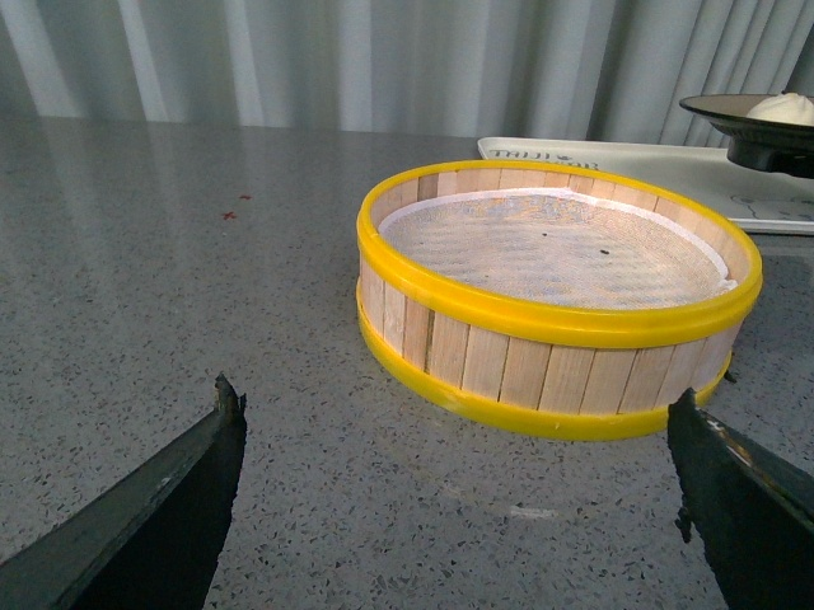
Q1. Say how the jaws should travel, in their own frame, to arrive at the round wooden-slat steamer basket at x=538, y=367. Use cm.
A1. Right 4.7 centimetres / down 5.7 centimetres / forward 9.5 centimetres

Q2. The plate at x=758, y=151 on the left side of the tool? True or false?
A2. False

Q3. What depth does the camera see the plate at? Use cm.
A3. 39.0 centimetres

